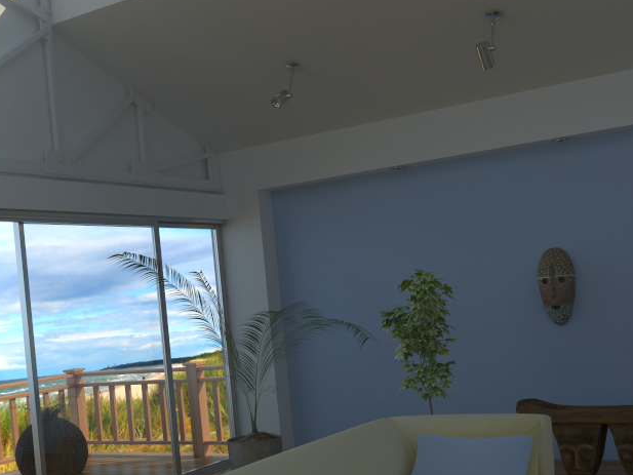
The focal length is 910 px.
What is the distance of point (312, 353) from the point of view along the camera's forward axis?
7346 millimetres

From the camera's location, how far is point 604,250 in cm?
626

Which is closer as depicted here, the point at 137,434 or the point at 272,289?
the point at 137,434

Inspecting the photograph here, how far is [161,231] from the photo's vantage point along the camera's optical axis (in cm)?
691

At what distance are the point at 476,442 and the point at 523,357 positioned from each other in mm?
2540

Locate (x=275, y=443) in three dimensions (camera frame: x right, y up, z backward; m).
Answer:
(-0.28, -1.39, -6.06)

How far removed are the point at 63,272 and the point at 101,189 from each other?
2.19 ft

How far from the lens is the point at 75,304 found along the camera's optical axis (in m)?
5.94

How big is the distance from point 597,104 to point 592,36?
1.79 ft

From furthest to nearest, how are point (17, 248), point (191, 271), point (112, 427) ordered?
point (191, 271) → point (112, 427) → point (17, 248)

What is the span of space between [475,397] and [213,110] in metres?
2.89

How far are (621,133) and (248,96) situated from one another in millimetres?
2585

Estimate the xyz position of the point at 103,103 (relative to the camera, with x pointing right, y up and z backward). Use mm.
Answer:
(-1518, 954, -6475)

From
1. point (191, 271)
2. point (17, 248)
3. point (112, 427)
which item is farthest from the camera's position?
point (191, 271)

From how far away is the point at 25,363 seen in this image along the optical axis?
5.49 metres

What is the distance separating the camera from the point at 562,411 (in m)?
5.69

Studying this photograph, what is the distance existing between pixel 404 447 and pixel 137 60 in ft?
11.3

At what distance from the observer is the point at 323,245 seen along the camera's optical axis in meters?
7.31

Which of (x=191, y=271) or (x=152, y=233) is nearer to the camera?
(x=152, y=233)

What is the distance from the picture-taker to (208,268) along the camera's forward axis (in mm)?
7389

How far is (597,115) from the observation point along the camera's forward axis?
6105mm

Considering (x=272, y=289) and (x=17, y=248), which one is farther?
(x=272, y=289)

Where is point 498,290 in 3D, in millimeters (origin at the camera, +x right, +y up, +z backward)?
(1304, -387, -6612)
